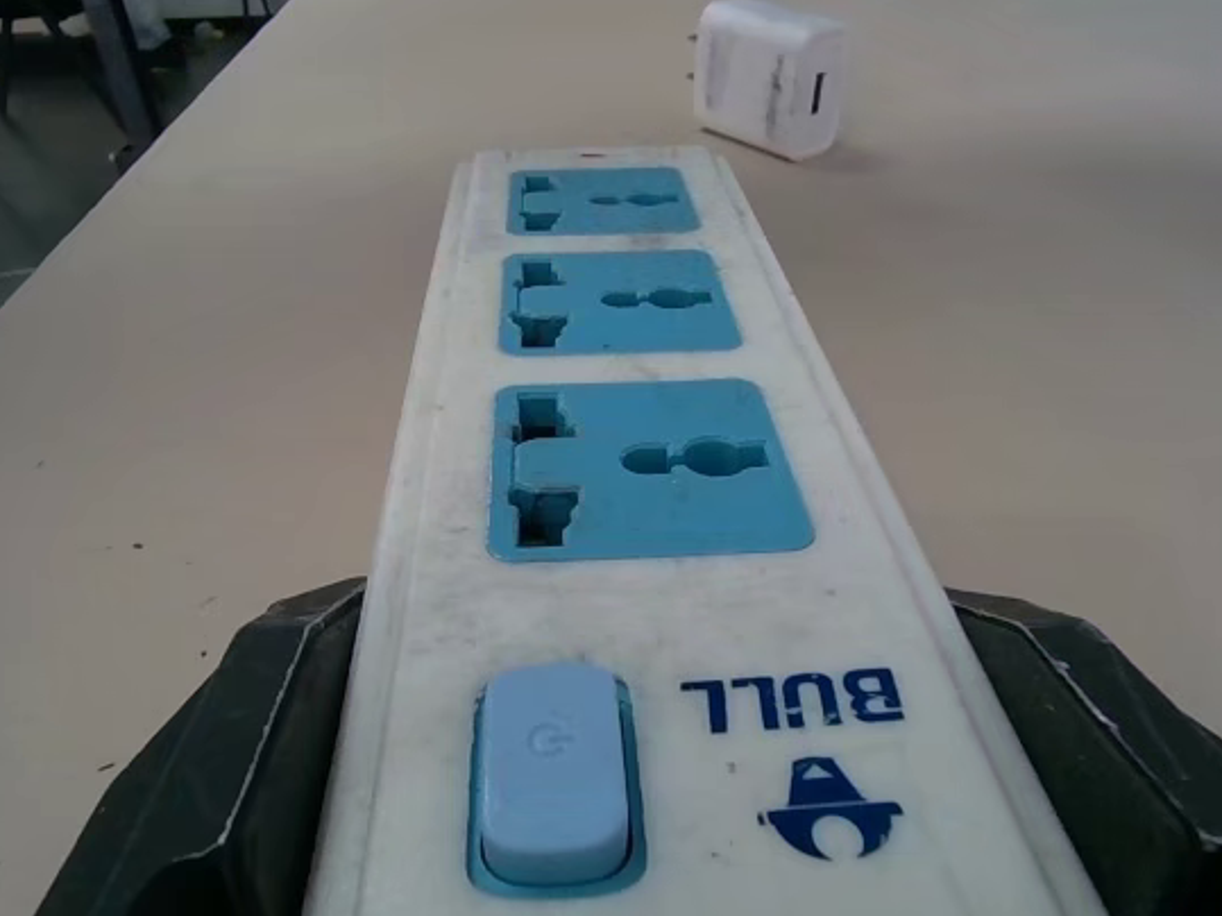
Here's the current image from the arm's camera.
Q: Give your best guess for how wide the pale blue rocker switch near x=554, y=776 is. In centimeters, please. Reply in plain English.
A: The true width of the pale blue rocker switch near x=554, y=776 is 1.1 cm.
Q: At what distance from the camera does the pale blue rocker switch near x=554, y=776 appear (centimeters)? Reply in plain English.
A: From the lens, the pale blue rocker switch near x=554, y=776 is about 6.4 cm away.
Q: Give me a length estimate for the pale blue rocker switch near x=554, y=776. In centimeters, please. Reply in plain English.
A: Along its longest axis, the pale blue rocker switch near x=554, y=776 measures 1.6 cm.
